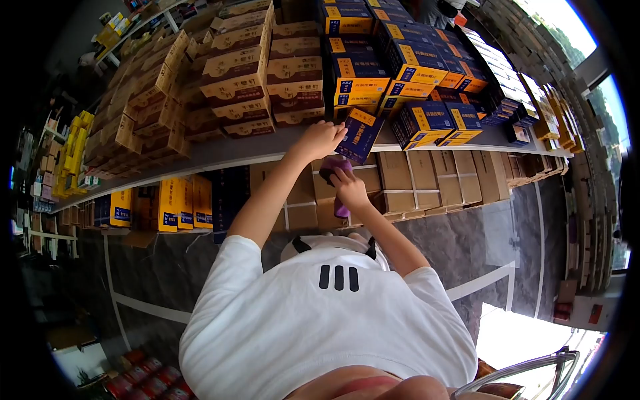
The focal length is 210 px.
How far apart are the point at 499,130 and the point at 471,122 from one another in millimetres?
385

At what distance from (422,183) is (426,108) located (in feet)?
1.46

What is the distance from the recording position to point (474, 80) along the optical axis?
464mm

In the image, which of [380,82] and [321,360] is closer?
[321,360]

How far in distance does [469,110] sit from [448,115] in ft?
0.35

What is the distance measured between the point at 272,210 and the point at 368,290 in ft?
0.79

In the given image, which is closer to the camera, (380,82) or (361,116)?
(380,82)

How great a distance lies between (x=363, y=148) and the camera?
488 mm

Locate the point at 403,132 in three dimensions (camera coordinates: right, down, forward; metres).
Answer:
(0.218, -0.185, 0.512)

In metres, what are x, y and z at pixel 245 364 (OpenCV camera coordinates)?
(-0.083, 0.176, 0.152)

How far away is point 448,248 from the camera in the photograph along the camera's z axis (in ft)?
5.08

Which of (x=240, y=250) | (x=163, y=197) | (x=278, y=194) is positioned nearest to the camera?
(x=240, y=250)

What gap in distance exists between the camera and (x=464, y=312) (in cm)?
152.5

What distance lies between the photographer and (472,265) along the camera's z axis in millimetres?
1584

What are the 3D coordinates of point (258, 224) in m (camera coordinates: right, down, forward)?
(-0.131, 0.049, 0.390)

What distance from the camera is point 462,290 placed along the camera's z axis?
1.56 metres

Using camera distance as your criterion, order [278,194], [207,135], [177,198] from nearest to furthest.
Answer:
[278,194] < [207,135] < [177,198]

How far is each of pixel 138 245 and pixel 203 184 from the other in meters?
0.69

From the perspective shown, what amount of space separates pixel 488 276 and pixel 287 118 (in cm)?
242.6

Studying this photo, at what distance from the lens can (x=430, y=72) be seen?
35.6cm

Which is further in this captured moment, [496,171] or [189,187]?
[189,187]

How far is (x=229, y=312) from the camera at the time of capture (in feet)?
0.71

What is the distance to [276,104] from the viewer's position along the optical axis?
48.4 cm
